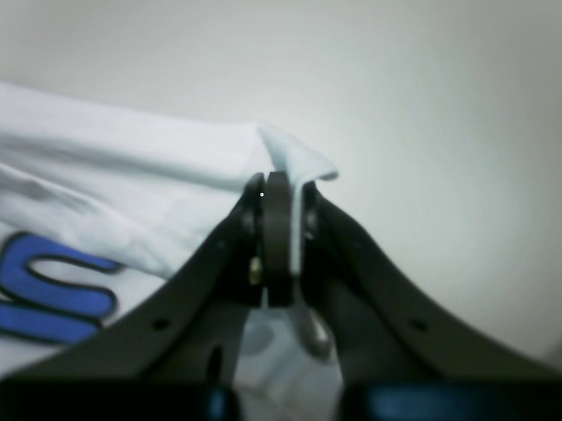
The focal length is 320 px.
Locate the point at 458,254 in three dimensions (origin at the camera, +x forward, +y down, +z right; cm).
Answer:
(19.4, 2.8, 11.2)

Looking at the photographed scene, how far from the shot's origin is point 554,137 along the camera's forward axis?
0.201 metres

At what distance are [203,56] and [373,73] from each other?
0.104m

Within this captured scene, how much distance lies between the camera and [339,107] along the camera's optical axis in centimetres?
19.6

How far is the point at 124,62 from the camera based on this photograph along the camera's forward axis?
193 mm

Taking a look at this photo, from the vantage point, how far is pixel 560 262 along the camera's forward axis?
196mm

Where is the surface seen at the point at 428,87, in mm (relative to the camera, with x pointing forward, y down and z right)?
(200, -80, 96)

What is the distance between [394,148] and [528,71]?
11.4cm

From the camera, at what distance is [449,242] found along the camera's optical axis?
19.4 cm

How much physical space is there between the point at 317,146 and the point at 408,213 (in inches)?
2.76

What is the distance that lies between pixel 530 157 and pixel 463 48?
0.086 metres

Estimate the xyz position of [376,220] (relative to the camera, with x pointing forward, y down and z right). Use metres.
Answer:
(0.192, 0.006, 0.059)

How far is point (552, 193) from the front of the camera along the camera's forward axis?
19.8cm

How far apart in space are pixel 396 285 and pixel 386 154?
14.4cm

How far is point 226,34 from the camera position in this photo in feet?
0.644

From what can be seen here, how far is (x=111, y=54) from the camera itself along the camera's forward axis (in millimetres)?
193

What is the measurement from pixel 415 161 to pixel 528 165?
0.079 meters

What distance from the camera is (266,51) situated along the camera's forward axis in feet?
0.645
